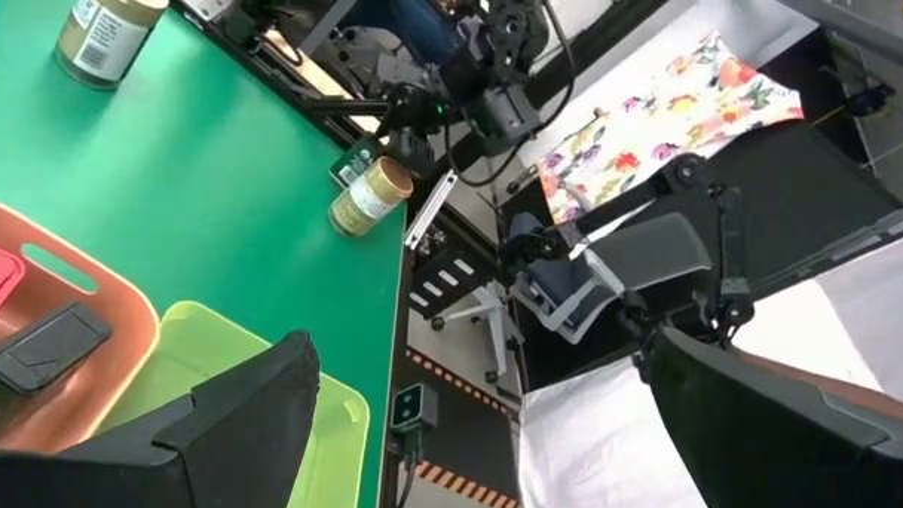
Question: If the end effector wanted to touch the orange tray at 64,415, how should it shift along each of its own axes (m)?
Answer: Left by 0.250 meters, down by 0.134 meters, forward by 0.157 meters

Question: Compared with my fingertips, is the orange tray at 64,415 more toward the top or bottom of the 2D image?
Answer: Bottom

